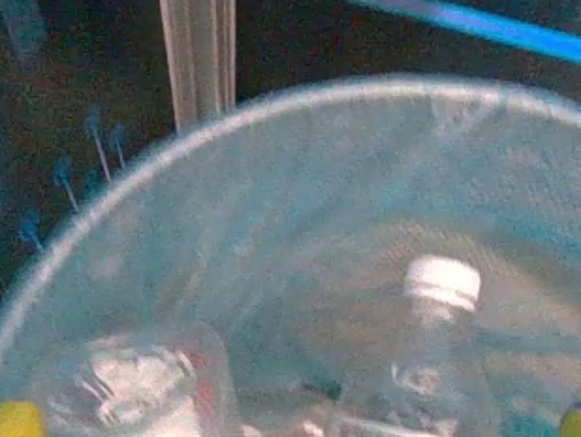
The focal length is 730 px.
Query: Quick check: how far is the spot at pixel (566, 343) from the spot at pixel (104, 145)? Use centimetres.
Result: around 28.7 cm
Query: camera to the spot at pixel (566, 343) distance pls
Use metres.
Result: around 0.307 m
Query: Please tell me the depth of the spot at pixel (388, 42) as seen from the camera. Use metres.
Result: around 0.488 m
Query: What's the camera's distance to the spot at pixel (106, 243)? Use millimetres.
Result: around 224 mm
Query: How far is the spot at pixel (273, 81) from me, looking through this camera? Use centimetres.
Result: around 55.9 cm
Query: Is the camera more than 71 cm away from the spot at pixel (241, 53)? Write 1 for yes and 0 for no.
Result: 0
